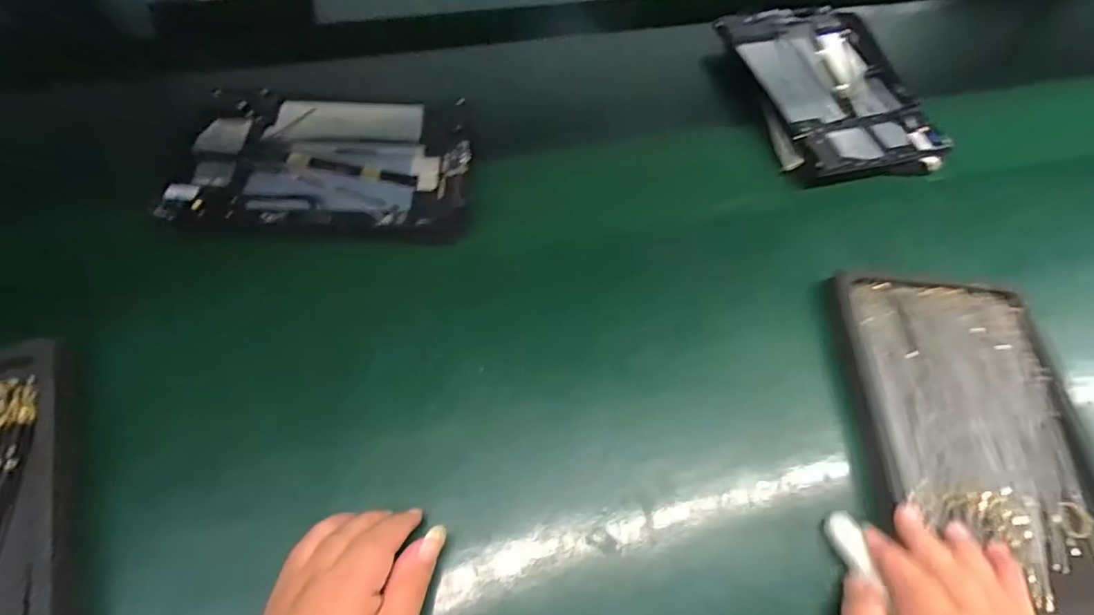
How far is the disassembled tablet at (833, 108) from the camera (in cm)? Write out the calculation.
Edges: (715, 21), (951, 150)
True size ≈ 28.5 cm
Size in the image = √((951 - 715)² + (150 - 21)²) = 269 px
Focal length ≈ 520 px
Depth = focal length · true size / size in the image = 520 · 28.5 / 269 = 55.1 cm
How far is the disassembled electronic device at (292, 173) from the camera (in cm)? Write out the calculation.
Edges: (161, 194), (470, 209)
True size ≈ 27.3 cm
Size in the image = √((470 - 161)² + (209 - 194)²) = 309 px
Depth = focal length · true size / size in the image = 520 · 27.3 / 309 = 45.9 cm
